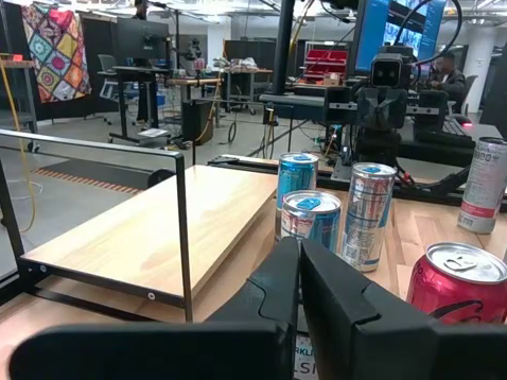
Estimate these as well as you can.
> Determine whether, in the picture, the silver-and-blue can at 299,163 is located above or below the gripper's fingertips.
Above.
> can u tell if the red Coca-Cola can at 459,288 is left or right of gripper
Right.
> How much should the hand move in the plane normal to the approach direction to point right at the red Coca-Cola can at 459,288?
Right by 12cm and down by 8cm.
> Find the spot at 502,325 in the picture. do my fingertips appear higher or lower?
Higher.
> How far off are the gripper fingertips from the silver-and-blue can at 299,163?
About 34cm.
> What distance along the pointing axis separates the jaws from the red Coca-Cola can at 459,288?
About 10cm.
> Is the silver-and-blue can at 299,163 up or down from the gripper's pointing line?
Down.
